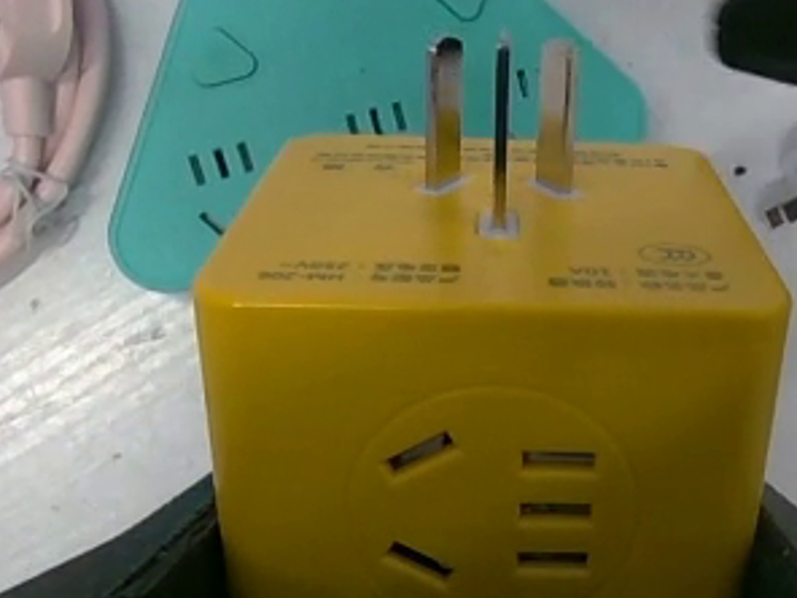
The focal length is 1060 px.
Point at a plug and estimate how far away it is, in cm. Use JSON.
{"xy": [491, 354], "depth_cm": 10.2}
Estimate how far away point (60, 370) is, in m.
0.30
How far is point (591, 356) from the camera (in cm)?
10.2
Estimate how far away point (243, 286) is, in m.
0.10
